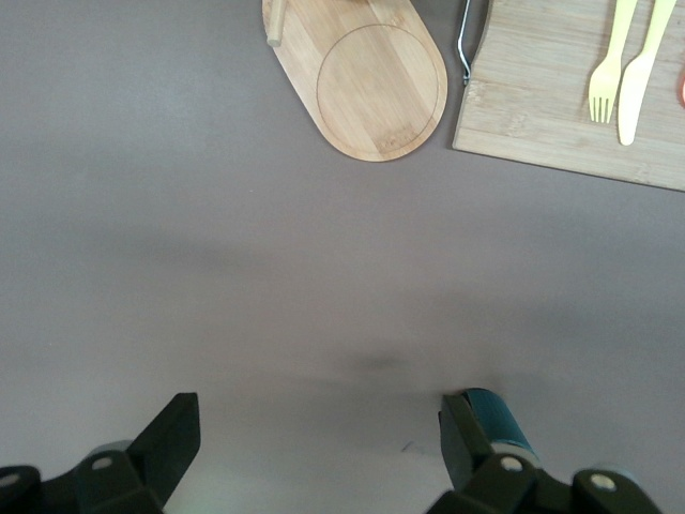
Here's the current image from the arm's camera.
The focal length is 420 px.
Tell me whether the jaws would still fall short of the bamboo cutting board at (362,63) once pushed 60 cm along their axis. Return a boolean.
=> false
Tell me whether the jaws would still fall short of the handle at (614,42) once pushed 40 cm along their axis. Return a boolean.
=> false
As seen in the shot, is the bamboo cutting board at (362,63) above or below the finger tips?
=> The bamboo cutting board at (362,63) appears above the finger tips in the shot.
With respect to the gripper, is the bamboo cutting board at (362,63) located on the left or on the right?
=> That's right.
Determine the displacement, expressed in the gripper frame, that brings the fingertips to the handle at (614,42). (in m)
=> The gripper should go 0.253 m to the right, 0.242 m up and 0.231 m forward.
